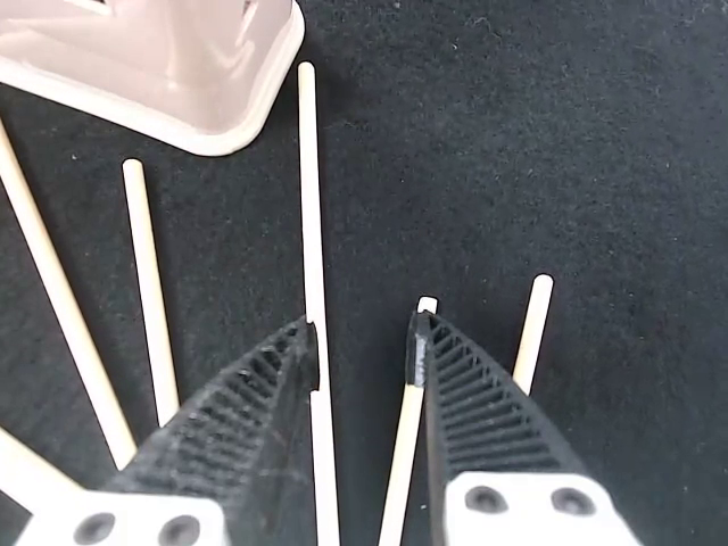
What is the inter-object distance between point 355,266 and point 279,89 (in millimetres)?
70

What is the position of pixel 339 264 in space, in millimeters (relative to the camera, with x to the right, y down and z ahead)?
(-6, -1, 166)

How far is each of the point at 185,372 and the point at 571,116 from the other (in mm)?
160

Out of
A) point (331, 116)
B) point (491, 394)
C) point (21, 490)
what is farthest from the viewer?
point (331, 116)

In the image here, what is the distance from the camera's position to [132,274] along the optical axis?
6.28 inches

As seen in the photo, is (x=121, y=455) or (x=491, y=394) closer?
(x=491, y=394)

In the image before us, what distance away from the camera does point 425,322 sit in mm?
140

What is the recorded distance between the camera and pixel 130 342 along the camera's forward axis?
15.4 centimetres

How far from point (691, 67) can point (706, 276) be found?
0.084m

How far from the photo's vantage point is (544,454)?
0.094 metres

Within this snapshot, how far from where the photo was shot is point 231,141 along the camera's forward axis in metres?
0.173

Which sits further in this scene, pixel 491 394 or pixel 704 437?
pixel 704 437

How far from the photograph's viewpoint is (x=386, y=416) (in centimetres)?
15.4

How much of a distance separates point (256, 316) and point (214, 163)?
54mm

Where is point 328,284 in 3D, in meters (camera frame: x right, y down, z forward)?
(-0.009, 0.006, 0.164)

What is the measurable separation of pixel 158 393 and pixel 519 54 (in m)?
0.172

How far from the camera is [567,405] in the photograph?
16.0 centimetres

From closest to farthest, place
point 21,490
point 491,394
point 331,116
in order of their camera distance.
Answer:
1. point 491,394
2. point 21,490
3. point 331,116

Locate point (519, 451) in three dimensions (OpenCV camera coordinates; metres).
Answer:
(0.030, 0.034, 0.096)

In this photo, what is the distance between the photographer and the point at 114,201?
165mm

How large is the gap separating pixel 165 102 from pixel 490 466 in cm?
13.5

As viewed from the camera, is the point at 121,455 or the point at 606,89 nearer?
the point at 121,455

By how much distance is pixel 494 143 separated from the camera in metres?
0.184
